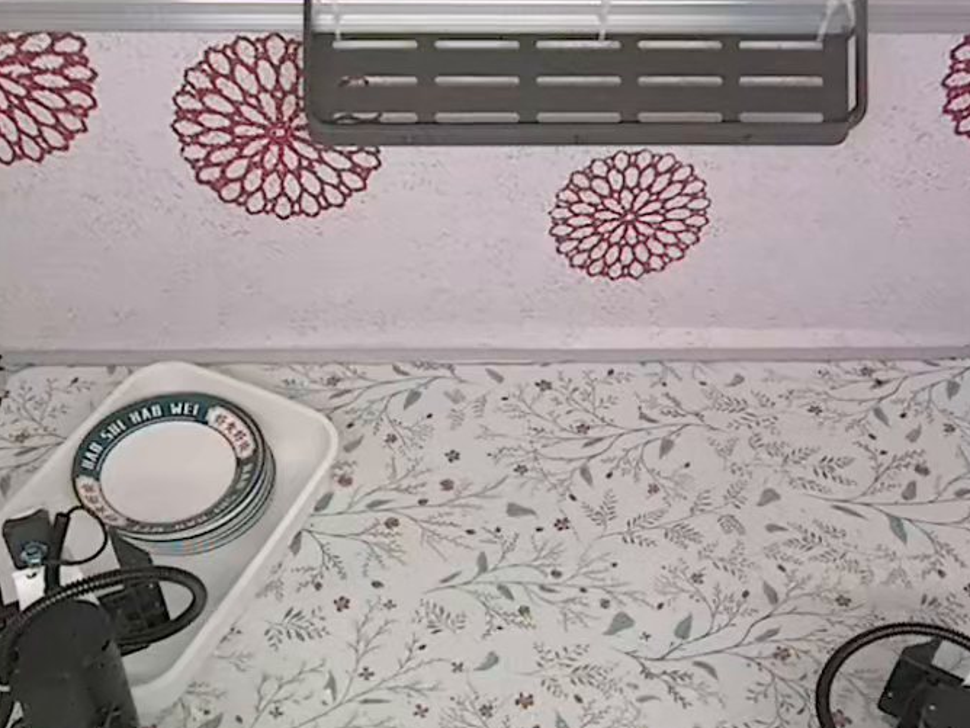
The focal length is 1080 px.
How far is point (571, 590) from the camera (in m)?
1.049
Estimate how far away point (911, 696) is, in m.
0.820
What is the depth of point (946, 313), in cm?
125.3
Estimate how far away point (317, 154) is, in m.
1.091
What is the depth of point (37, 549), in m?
0.719
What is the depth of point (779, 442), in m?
1.177
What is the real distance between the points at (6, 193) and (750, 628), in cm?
86.6
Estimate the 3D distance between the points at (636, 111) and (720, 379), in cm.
37.7
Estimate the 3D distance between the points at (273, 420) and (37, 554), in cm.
42.8
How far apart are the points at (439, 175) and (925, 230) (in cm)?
53.2
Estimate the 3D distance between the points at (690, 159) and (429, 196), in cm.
27.1
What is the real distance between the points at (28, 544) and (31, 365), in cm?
60.5
